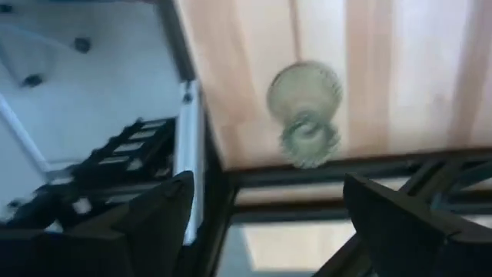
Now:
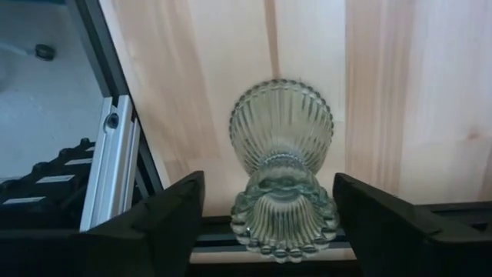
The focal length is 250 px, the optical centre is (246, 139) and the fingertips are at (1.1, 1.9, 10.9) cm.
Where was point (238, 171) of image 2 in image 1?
[272, 130]
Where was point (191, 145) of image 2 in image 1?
[240, 113]
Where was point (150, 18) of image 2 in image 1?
[213, 27]
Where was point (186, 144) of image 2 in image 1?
[236, 112]
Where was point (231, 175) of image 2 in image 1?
[266, 133]
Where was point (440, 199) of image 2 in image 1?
[417, 146]
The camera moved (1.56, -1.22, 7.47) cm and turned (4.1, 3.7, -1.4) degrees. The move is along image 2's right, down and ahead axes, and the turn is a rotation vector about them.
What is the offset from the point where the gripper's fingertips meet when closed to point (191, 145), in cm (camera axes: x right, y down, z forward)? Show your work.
Match in image 1: (240, 113)
Lens distortion: small
With the camera's turn undone = (240, 113) rotated by (-4.1, -3.7, 1.4) degrees = (224, 131)
Shift in x = 224 - 191 = 33 px
Pixels from centre = 224 - 246 = -22 px
Depth = (focal length * move right - pixels from centre * move ahead) / shift = (250 * 1.56 - (-22) * 7.47) / 33 = (390 - (-164.34)) / 33 = 554.34 / 33 = 16.8 cm
Right of the camera = (x - centre x) * depth / focal length = (191 - 246) * 16.8 / 250 = -3.7 cm
Down from the camera = (y - centre y) * depth / focal length = (145 - 139) * 16.8 / 250 = 0.4 cm
Offset = (right, down, depth) - fingertips = (-3.7, 0.4, 16.8) - (1.1, 1.9, 10.9) = (-4.8, -1.5, 5.9) cm
Is that point where the fingertips would close? no
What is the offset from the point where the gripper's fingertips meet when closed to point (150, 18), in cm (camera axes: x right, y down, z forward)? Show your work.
Match in image 1: (213, 27)
Lens distortion: small
With the camera's turn undone = (213, 27) rotated by (-4.1, -3.7, 1.4) degrees = (200, 46)
Shift in x = 200 - 150 = 50 px
Pixels from centre = 200 - 246 = -46 px
Depth = (focal length * move right - pixels from centre * move ahead) / shift = (250 * 1.56 - (-46) * 7.47) / 50 = (390 - (-343.62)) / 50 = 733.62 / 50 = 14.7 cm
Right of the camera = (x - centre x) * depth / focal length = (150 - 246) * 14.7 / 250 = -5.6 cm
Down from the camera = (y - centre y) * depth / focal length = (18 - 139) * 14.7 / 250 = -7.1 cm
Offset = (right, down, depth) - fingertips = (-5.6, -7.1, 14.7) - (1.1, 1.9, 10.9) = (-6.7, -9.0, 3.8) cm
Is that point where the fingertips would close? no
